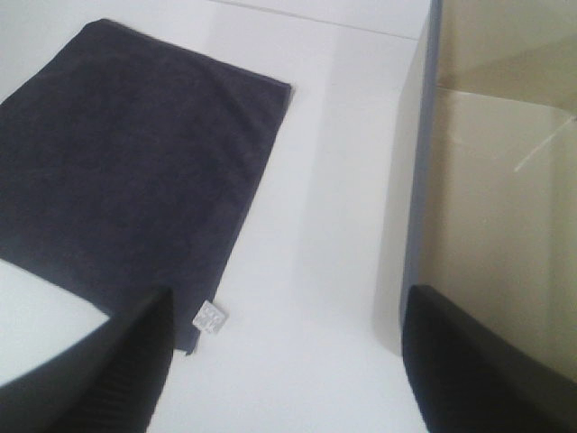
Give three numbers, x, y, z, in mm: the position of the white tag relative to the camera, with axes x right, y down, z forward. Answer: (-83, 125, 475)
